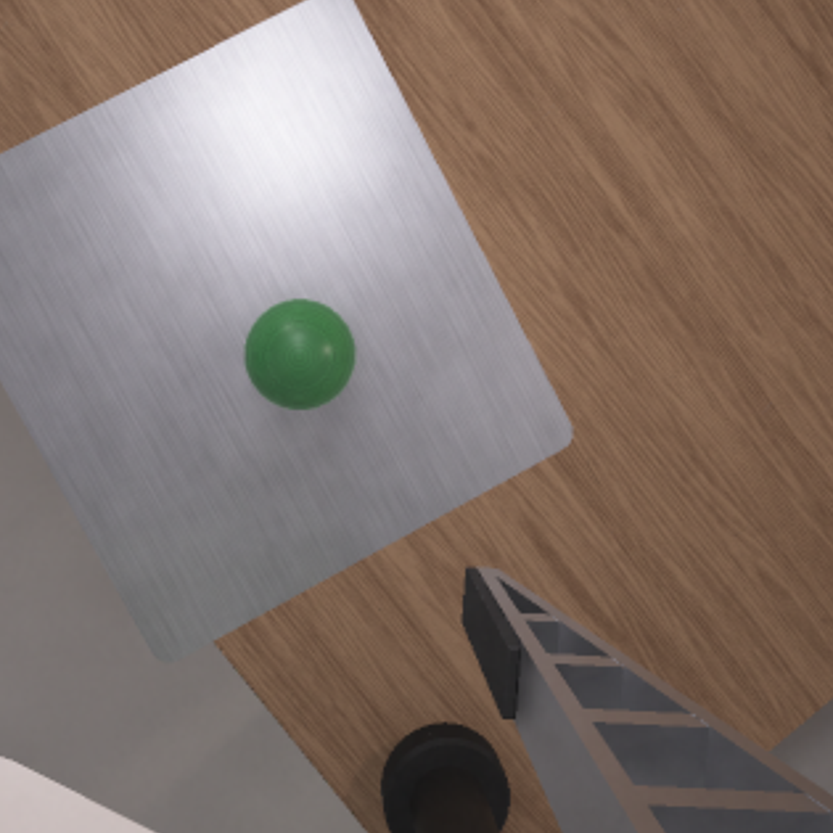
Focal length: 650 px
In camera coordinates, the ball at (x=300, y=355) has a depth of 0.387 m.
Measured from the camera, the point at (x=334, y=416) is 0.462 m away.
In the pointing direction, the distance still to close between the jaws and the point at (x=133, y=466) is 0.334 m.
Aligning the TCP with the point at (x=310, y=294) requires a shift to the right.
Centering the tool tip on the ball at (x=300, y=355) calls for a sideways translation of 0.007 m right.
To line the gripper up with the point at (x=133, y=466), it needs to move 0.113 m left.
